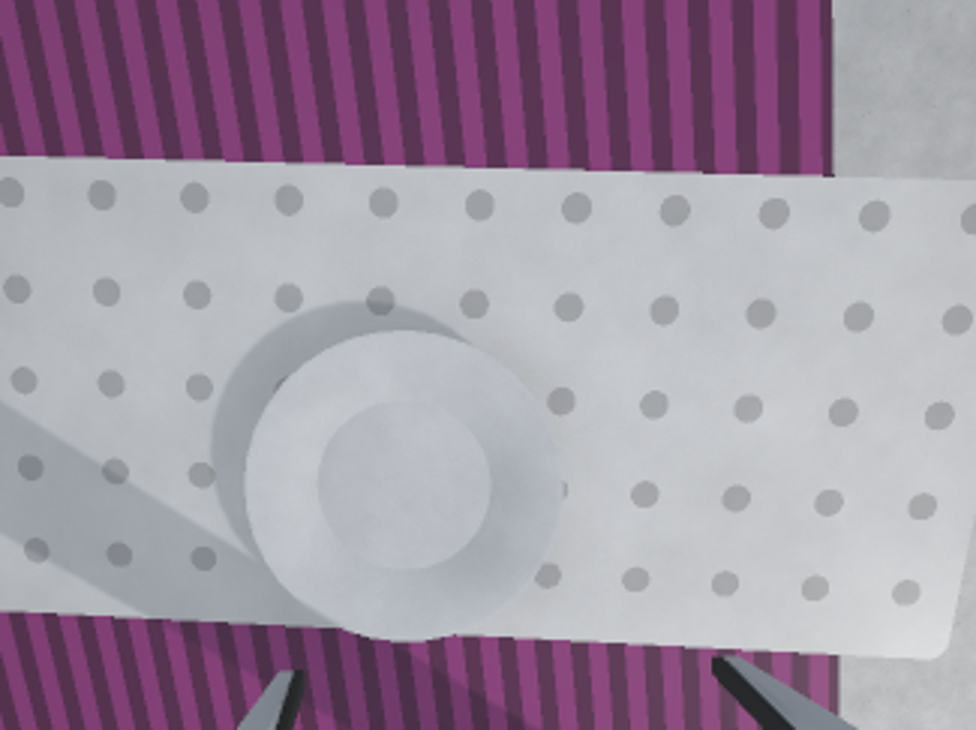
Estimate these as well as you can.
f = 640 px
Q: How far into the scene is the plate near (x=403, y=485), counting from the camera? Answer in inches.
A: It's 14 in away.
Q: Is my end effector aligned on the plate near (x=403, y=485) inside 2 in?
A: Yes.
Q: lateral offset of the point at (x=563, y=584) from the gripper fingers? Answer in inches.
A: 3 in right to line up with the point at (x=563, y=584).
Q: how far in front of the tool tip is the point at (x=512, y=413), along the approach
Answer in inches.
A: Estimated 8 in.
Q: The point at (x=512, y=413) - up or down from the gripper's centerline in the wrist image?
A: Move up in the image.
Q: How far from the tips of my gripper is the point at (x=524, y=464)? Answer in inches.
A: The gap is 8 in.
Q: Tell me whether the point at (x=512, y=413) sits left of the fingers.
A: No.
